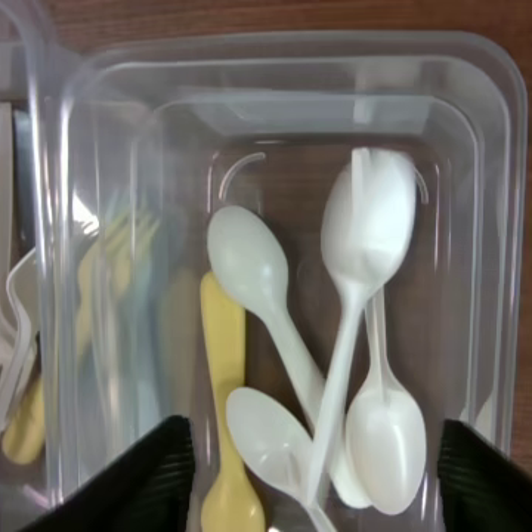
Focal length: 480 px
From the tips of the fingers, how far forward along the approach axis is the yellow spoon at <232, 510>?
9.9 centimeters

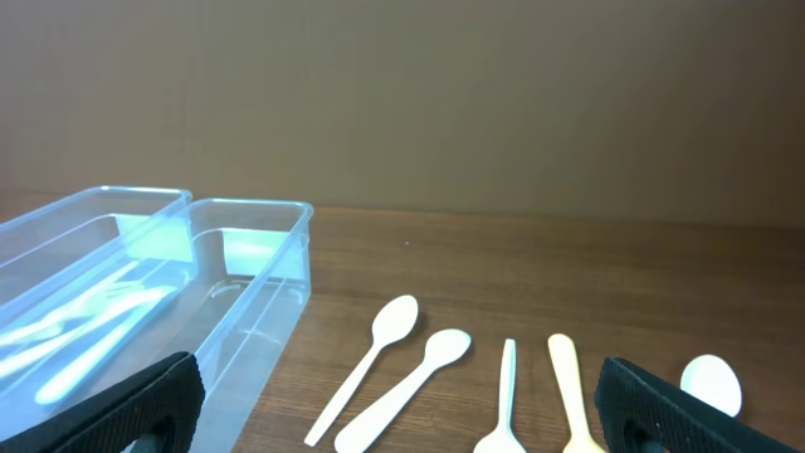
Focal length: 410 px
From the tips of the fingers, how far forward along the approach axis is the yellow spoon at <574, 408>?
15.0 centimeters

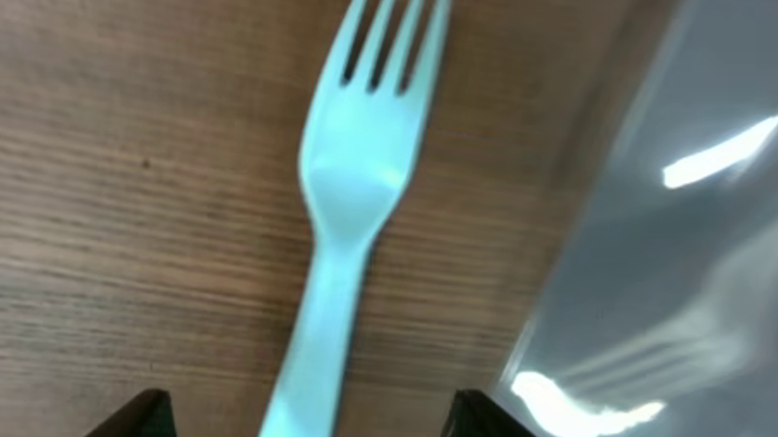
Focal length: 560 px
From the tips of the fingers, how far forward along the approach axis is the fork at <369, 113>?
4.7 centimeters

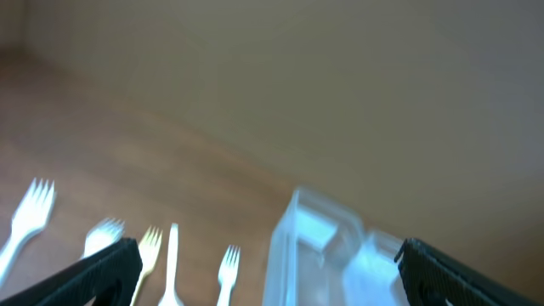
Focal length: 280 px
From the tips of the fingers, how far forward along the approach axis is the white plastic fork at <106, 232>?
18.9 centimeters

